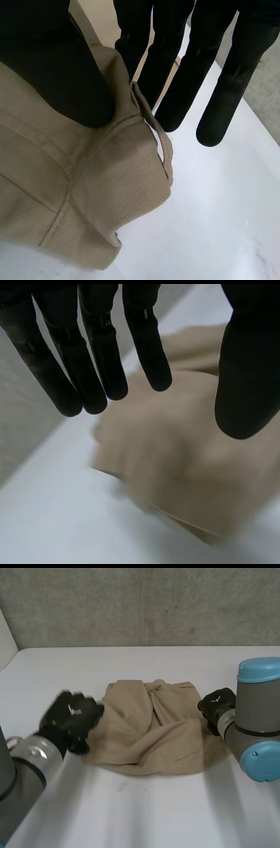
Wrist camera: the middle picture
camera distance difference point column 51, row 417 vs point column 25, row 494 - 159mm
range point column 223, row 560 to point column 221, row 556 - 4mm
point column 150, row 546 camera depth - 298mm
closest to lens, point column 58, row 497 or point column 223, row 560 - point column 223, row 560
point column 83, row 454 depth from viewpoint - 534mm
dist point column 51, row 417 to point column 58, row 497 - 303mm
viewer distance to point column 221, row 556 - 249mm
